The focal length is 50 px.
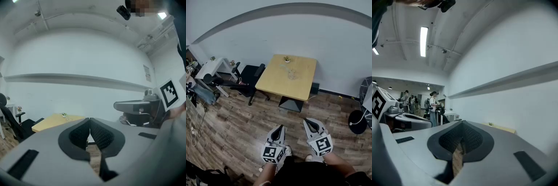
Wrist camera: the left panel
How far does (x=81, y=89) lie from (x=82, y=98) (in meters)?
0.197

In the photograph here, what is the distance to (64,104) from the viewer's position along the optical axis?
0.975 meters

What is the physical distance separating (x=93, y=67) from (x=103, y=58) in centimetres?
34.6

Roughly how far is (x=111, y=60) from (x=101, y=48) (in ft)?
1.204

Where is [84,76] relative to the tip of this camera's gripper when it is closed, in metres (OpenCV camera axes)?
(-0.166, -0.365, 0.908)

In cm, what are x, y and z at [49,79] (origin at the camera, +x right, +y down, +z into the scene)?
(-91.8, -29.0, 93.2)

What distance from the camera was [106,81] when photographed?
121.2 centimetres

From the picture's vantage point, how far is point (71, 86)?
3.391ft

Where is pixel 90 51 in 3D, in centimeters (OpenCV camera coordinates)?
(-3.5, -87.0, 99.3)

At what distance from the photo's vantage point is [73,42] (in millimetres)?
928

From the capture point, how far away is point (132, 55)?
50.52 inches

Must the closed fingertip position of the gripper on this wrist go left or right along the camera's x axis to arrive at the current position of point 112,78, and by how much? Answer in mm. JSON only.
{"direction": "right", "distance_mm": 403}

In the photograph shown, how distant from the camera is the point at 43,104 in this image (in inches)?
34.07

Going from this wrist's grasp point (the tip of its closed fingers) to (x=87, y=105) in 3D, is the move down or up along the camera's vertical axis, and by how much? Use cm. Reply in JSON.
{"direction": "down", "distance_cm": 20.0}

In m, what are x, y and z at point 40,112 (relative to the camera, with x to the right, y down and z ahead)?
(-1.103, 0.431, 0.830)

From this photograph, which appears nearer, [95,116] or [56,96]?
[56,96]

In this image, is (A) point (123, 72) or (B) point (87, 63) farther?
(A) point (123, 72)

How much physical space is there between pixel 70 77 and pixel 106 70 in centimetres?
73.5

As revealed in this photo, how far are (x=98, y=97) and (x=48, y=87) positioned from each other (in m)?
1.071

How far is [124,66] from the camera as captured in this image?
116.2 cm

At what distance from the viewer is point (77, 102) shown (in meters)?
1.036

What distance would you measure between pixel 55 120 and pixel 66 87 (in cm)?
62.4

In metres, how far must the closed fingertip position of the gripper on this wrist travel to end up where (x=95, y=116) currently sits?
1.082

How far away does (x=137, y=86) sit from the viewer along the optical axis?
4.533 ft
